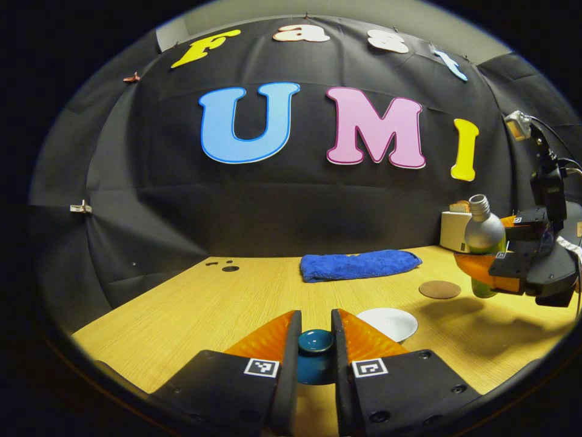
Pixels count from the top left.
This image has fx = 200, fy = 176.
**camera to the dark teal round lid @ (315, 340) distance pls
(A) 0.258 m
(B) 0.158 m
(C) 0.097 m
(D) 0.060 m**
C

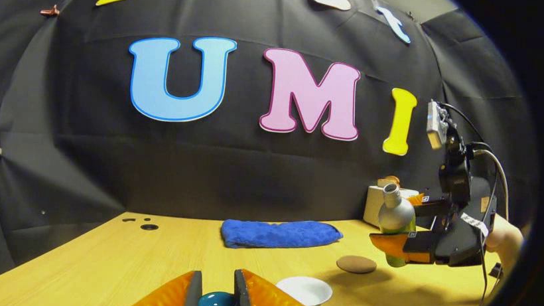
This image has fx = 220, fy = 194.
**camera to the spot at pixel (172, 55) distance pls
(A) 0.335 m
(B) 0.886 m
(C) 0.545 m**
C

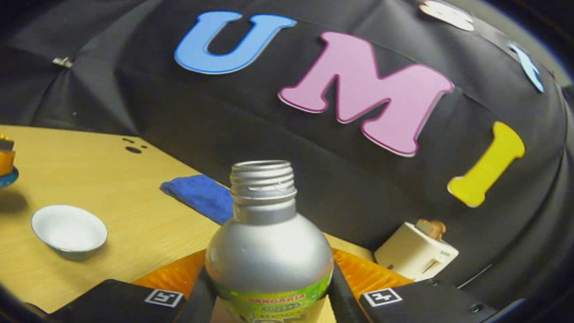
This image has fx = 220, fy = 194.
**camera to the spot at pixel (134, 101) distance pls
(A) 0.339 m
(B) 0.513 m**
B

